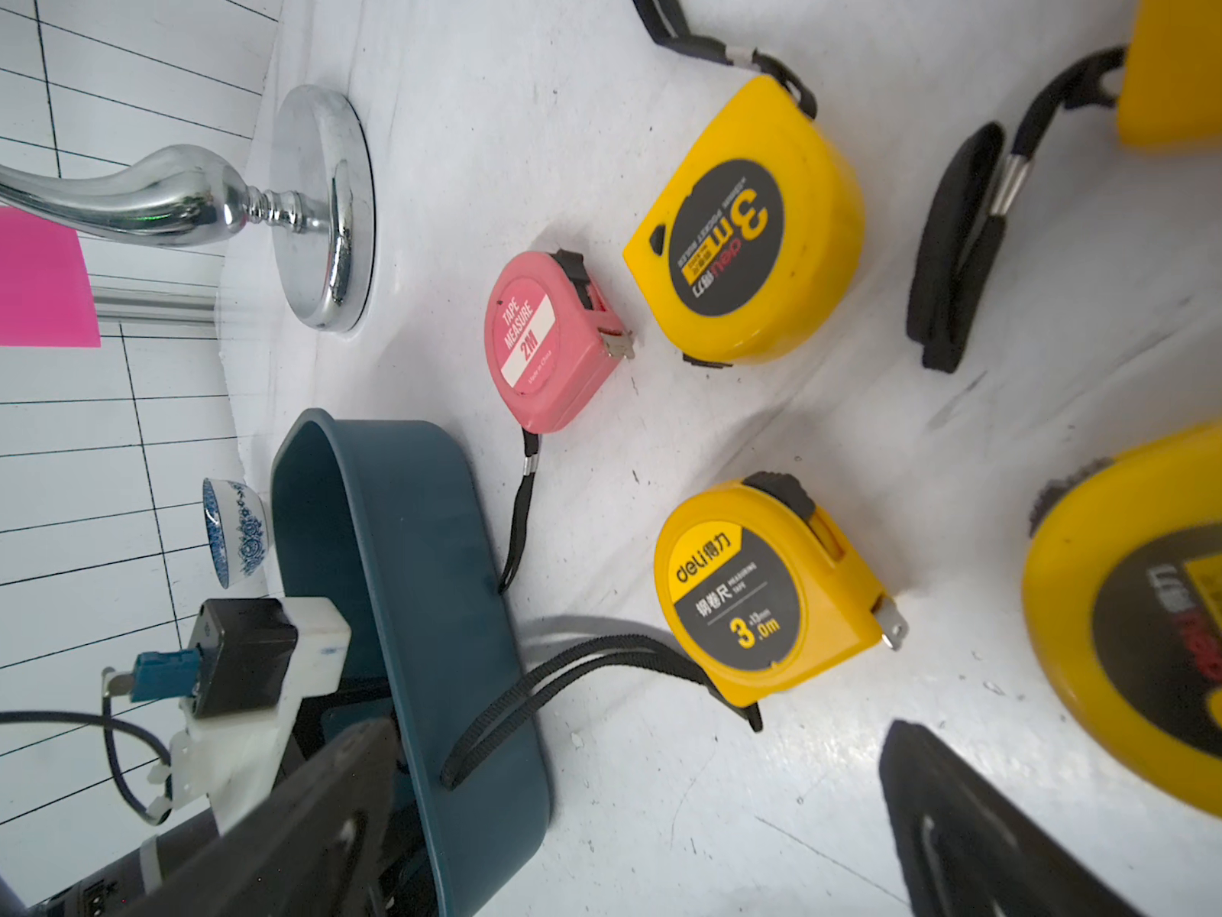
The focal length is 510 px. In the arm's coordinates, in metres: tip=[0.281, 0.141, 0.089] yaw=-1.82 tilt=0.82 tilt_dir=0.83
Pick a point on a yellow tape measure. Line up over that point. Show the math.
Yellow tape measure: at (777, 603)
Where the gripper would land: (780, 652)
Offset right in the image ≈ -0.001 m
Offset up in the image ≈ 0.013 m
Image right, in the arm's axes = (cos(yaw), sin(yaw)) = (cos(-1.82), sin(-1.82)) = (-0.247, -0.969)
Image up, in the arm's axes = (-sin(yaw), cos(yaw)) = (0.969, -0.247)
Move = offset right × image right + offset up × image up = -0.001 × (-0.247, -0.969) + 0.013 × (0.969, -0.247) = (0.013, -0.002) m
New position = tip + move = (0.281, 0.141) + (0.013, -0.002) = (0.294, 0.139) m
Length of the move = √(0.013² + (-0.002)²) = 0.013 m
Lined up already (within 0.02 m)? 0.013 < 0.02, so yes
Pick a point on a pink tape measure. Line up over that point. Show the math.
Pink tape measure: at (558, 341)
Where the gripper would land: (780, 652)
Offset right in the image ≈ -0.091 m
Offset up in the image ≈ 0.079 m
Image right, in the arm's axes = (cos(yaw), sin(yaw)) = (cos(-1.82), sin(-1.82)) = (-0.247, -0.969)
Image up, in the arm's axes = (-sin(yaw), cos(yaw)) = (0.969, -0.247)
Move = offset right × image right + offset up × image up = -0.091 × (-0.247, -0.969) + 0.079 × (0.969, -0.247) = (0.099, 0.069) m
New position = tip + move = (0.281, 0.141) + (0.099, 0.069) = (0.380, 0.210) m
Length of the move = √(0.099² + 0.069²) = 0.121 m
Lined up already (within 0.02 m)? 0.121 ≥ 0.02, so no
